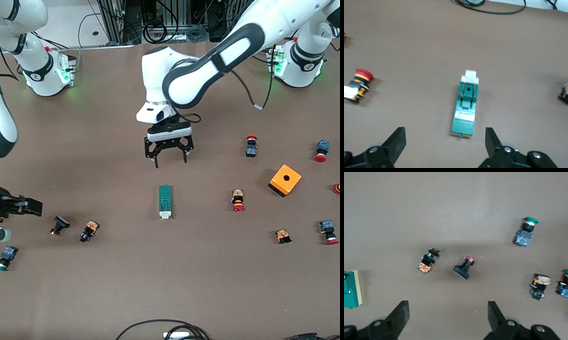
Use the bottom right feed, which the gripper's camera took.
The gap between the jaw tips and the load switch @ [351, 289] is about 16.4 inches.
